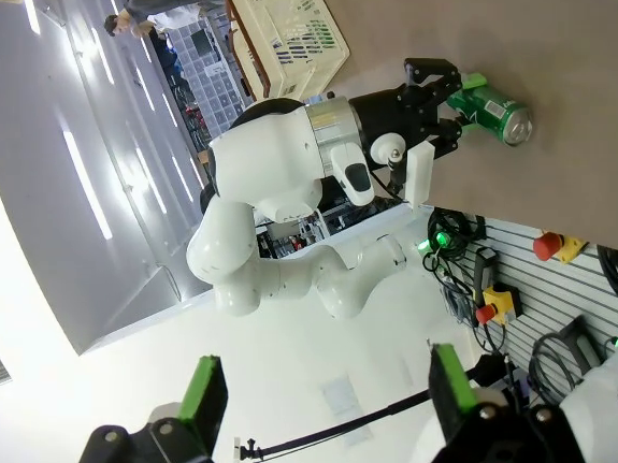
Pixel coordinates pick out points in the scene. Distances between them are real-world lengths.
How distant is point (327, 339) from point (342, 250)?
1.761 ft

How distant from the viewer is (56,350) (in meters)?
1.940

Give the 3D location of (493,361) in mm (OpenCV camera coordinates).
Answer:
(697, 484, 1292)

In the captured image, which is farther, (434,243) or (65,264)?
(65,264)

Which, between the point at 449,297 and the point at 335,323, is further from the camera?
the point at 335,323

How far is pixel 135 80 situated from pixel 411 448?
19.887 feet

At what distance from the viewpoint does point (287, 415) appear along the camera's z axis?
220.7 cm

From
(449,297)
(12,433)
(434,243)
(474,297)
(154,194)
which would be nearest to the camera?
(474,297)

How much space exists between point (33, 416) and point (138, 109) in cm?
446.2

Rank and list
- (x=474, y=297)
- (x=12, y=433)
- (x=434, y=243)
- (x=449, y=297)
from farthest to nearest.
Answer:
(x=12, y=433) > (x=449, y=297) > (x=434, y=243) > (x=474, y=297)

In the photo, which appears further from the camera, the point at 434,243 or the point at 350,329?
the point at 350,329

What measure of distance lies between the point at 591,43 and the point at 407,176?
232mm

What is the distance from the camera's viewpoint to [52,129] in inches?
104.83

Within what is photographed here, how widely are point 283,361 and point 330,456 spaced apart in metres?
0.829

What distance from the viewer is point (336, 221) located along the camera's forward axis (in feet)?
13.012

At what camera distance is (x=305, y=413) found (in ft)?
7.297

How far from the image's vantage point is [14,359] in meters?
1.893

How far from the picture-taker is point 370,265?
1.061m

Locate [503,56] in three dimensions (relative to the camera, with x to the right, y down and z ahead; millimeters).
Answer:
(231, -207, 387)

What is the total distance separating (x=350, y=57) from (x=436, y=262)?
1.877ft

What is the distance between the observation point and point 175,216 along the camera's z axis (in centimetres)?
524.9

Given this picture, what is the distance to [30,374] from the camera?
1924 mm

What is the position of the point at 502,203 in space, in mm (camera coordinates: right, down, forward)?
(291, -43, 535)
